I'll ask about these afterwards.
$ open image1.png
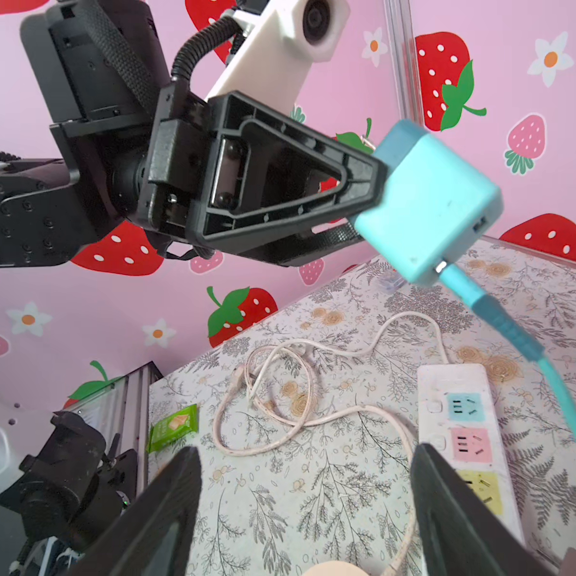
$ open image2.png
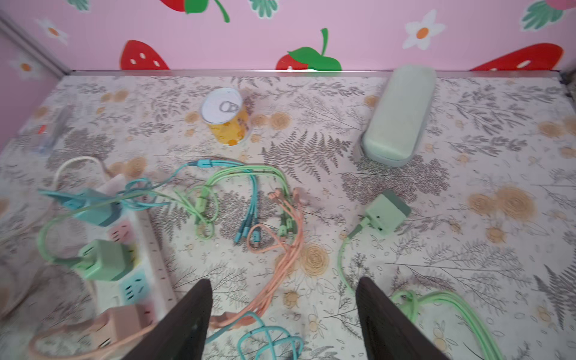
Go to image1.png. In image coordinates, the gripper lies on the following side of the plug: left.
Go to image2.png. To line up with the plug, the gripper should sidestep right.
